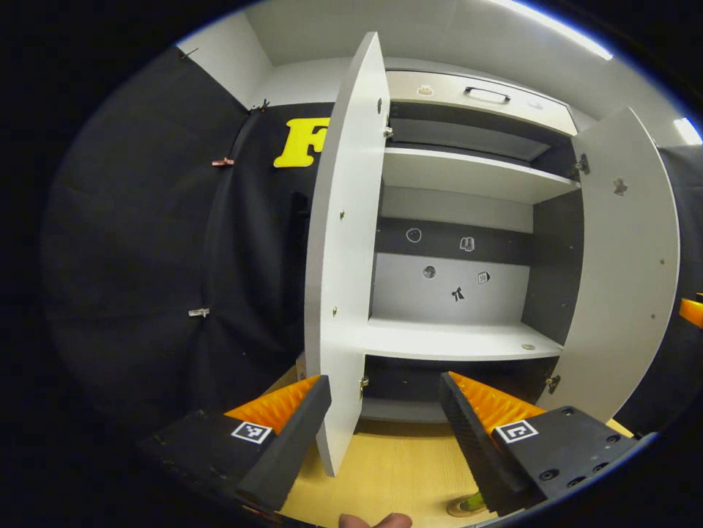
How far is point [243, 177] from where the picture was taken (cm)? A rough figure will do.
90cm or so.

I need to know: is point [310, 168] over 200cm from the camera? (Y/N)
N

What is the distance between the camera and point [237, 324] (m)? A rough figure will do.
Around 0.91m.

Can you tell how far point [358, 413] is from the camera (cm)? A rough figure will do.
I'd estimate 41cm.

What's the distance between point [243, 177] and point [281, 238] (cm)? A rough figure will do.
The distance is about 37cm.

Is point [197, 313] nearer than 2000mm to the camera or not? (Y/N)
Y

